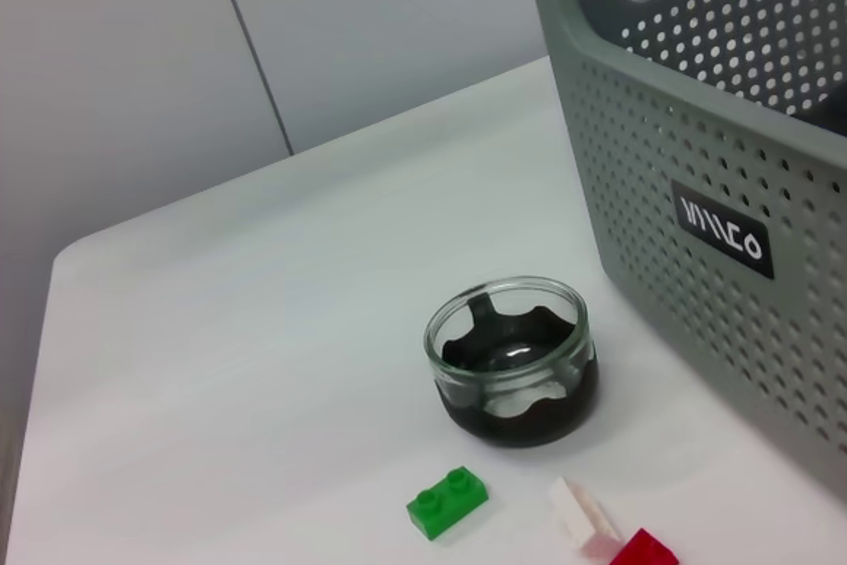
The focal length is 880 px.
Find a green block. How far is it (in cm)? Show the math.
Location: (442, 504)
Endpoints: (414, 524), (477, 479)
Apparent size = √((477 − 414)² + (524 − 479)²) = 77 px
Actual size ≈ 3.2 cm
Depth = focal length × actual size ÷ apparent size = 880 × 3.2 ÷ 77 = 36.6 cm
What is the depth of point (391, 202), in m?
0.645
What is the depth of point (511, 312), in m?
0.429
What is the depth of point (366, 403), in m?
0.456
